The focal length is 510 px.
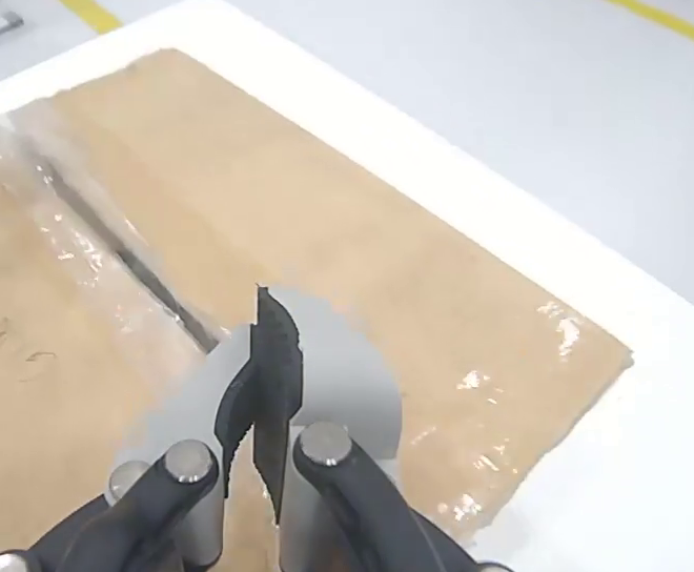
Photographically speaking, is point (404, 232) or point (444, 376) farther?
point (404, 232)

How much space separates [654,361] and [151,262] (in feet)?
1.195

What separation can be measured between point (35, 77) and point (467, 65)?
4.609 ft

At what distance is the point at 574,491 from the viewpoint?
1.099 ft

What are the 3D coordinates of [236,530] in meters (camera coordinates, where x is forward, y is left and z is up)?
(0.152, 0.037, -0.079)

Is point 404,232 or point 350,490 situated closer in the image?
point 350,490

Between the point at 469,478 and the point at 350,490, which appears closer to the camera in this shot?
the point at 350,490

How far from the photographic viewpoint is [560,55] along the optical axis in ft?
5.739

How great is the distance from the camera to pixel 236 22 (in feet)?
2.126

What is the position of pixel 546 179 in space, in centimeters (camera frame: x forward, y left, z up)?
(141.6, -50.0, 27.2)

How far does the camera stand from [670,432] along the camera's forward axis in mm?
363

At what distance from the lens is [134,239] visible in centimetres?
21.6

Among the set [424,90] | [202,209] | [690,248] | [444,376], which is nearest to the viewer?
[444,376]

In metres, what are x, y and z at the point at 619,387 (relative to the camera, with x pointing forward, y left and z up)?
(0.381, -0.190, -0.073)

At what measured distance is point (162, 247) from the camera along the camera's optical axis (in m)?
0.215

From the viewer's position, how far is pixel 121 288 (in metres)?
0.201

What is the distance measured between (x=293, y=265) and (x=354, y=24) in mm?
1809

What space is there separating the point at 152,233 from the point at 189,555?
0.557ft

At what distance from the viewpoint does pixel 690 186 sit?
1438mm

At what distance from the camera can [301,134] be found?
27.3 cm

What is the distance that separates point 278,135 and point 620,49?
189.1 cm

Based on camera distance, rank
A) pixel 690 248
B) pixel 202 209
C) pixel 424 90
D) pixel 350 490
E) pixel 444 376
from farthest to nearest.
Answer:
1. pixel 424 90
2. pixel 690 248
3. pixel 202 209
4. pixel 444 376
5. pixel 350 490
